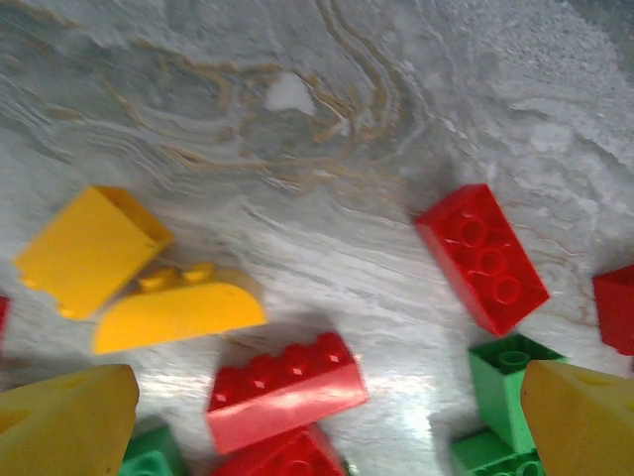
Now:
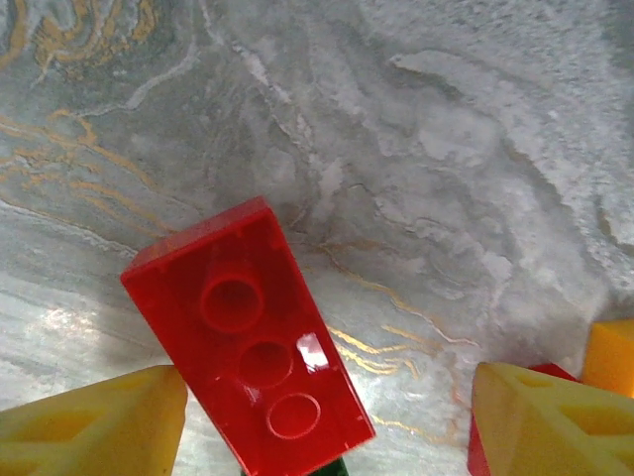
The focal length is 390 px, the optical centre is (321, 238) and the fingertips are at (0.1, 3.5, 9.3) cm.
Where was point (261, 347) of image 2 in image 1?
[488, 254]
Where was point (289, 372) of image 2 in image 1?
[502, 266]
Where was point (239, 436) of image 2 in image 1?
[485, 302]
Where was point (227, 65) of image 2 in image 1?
[437, 127]
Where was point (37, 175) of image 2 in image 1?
[362, 193]
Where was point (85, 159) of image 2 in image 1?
[381, 182]
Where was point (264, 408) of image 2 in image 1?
[493, 287]
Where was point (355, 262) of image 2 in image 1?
[510, 214]
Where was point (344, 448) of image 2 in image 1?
[535, 307]
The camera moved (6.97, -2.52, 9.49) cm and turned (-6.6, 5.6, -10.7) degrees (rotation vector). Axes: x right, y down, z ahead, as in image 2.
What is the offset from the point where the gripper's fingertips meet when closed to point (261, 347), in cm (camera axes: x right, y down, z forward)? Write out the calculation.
Same point in image 1: (488, 254)
Lens distortion: small
Without the rotation = (488, 254) rotated by (6.6, -5.6, 10.7) degrees = (443, 236)
Parallax in x = 443 - 261 = 182 px
Pixels from centre = 443 - 321 = 122 px
Depth = (focal length × move right - pixels from centre × move ahead) / parallax = (390 × 6.97 - 122 × 9.49) / 182 = (2718.3 - 1157.78) / 182 = 1560.52 / 182 = 8.6 cm
Right of the camera = (x - centre x) × depth / focal length = (261 - 321) × 8.6 / 390 = -1.3 cm
Down from the camera = (y - centre y) × depth / focal length = (347 - 238) × 8.6 / 390 = 2.4 cm
From the fingertips = (right, down, depth) - fingertips = (-1.3, 2.4, 8.6) - (0.1, 3.5, 9.3) = (-1.4, -1.1, -0.7) cm
Between the fingers? maybe
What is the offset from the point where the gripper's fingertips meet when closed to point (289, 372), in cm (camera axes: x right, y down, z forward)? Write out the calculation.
Same point in image 1: (502, 266)
Lens distortion: small
Without the rotation = (502, 266) rotated by (6.6, -5.6, 10.7) degrees = (453, 249)
Parallax in x = 453 - 289 = 164 px
Pixels from centre = 453 - 321 = 132 px
Depth = (focal length × move right - pixels from centre × move ahead) / parallax = (390 × 6.97 - 132 × 9.49) / 164 = (2718.3 - 1252.68) / 164 = 1465.62 / 164 = 8.9 cm
Right of the camera = (x - centre x) × depth / focal length = (289 - 321) × 8.9 / 390 = -0.7 cm
Down from the camera = (y - centre y) × depth / focal length = (372 - 238) × 8.9 / 390 = 3.1 cm
From the fingertips = (right, down, depth) - fingertips = (-0.7, 3.1, 8.9) - (0.1, 3.5, 9.3) = (-0.8, -0.4, -0.4) cm
Between the fingers? yes
